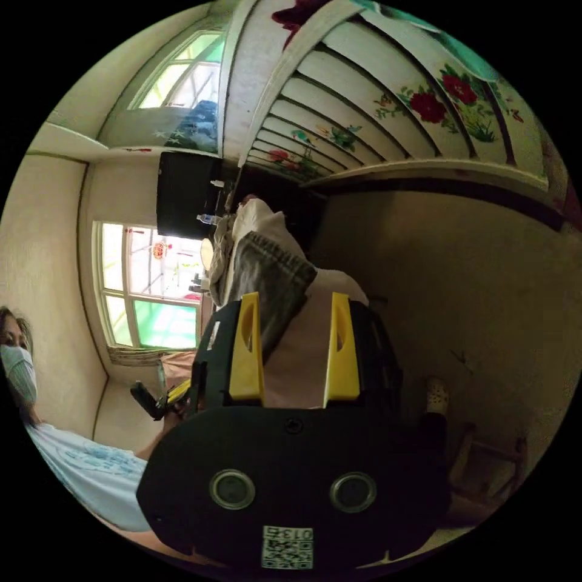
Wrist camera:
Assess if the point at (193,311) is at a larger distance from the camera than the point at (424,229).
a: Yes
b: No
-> a
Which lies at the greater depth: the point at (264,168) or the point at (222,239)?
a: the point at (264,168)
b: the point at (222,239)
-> a
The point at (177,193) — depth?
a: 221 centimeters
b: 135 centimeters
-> b
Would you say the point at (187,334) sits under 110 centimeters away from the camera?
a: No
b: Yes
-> a
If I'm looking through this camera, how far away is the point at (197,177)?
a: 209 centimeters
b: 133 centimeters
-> b
